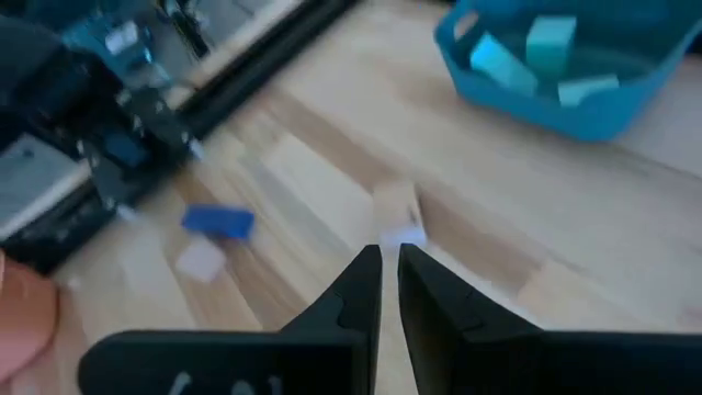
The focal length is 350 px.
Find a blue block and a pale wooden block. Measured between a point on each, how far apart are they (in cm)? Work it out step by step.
Blue block: at (213, 219), depth ≈ 34.7 cm
Pale wooden block: at (396, 204), depth ≈ 29.7 cm
Gap across the image ≈ 17.4 cm
Depth gap = 34.7 - 29.7 = 5.0 cm
Total distance = √(gap across the image² + depth gap²) = √(17.4² + 5.0²) = 18.1 cm
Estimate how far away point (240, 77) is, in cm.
49.3
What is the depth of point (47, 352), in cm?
35.4
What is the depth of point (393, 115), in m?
0.363
